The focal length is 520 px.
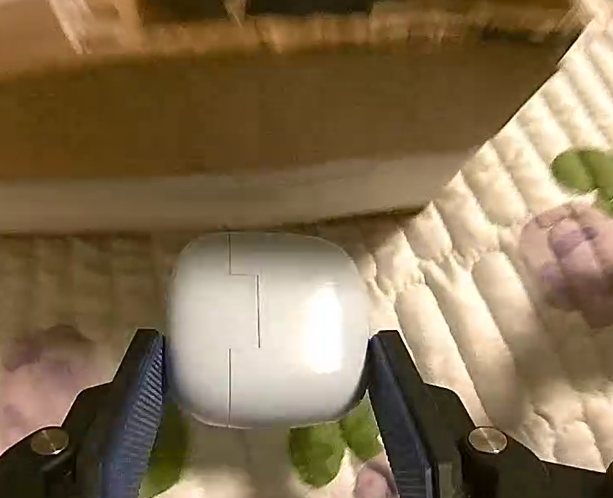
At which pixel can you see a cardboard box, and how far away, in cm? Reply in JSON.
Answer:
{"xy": [134, 125], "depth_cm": 9.8}

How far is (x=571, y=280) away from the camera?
0.16 m

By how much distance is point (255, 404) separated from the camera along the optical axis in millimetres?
108

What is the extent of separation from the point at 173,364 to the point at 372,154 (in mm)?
68

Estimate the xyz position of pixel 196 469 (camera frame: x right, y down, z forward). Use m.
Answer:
(-0.032, 0.067, 0.143)

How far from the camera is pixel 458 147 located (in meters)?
0.13

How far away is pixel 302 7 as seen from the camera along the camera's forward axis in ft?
0.47

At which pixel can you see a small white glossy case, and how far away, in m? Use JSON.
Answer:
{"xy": [264, 331], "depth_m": 0.111}

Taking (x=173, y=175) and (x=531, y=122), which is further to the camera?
(x=531, y=122)

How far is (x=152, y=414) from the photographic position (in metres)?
0.10

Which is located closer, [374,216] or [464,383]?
[464,383]

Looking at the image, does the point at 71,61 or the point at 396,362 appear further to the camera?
the point at 396,362

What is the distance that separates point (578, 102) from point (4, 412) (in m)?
0.24

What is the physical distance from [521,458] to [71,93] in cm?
10.0

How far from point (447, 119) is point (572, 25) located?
37 millimetres

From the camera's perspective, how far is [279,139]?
0.11 m

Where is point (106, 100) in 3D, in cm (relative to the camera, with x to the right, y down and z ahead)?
(-3.7, -2.8, 8.9)

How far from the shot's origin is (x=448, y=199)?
0.18 m

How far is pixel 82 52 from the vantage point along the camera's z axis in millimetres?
77
